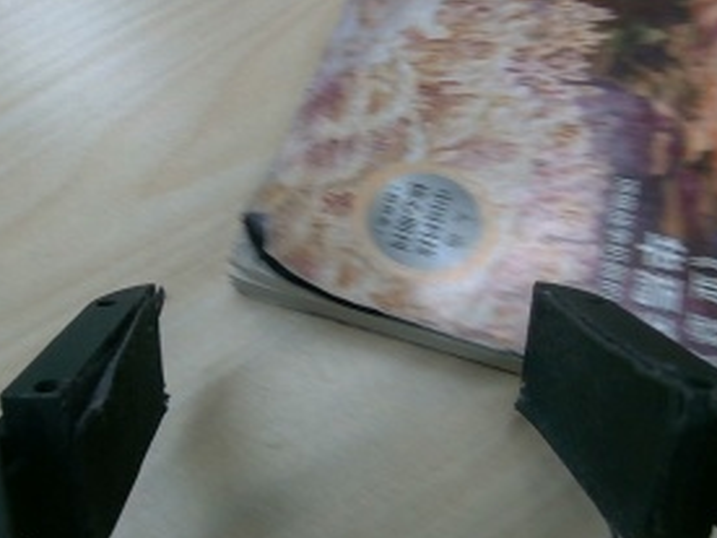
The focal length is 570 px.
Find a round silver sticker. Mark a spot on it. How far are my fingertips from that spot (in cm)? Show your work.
Where the fingertips would meet: pixel (349, 315), depth ≈ 11.4 cm
Round silver sticker: pixel (424, 214), depth ≈ 11.9 cm
Forward = object depth - fingertip depth = 11.9 - 11.4 = 0.5 cm
Right of the fingertips ≈ 1.6 cm
Down from the fingertips ≈ -2.1 cm
Distance = √(forward² + right² + down²) = √(0.5² + 1.6² + (-2.1)²) = 2.7 cm
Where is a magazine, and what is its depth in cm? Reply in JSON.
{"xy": [570, 128], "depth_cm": 12.6}
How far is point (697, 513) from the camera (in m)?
0.07
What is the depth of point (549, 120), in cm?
12.7
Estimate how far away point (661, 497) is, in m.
0.07
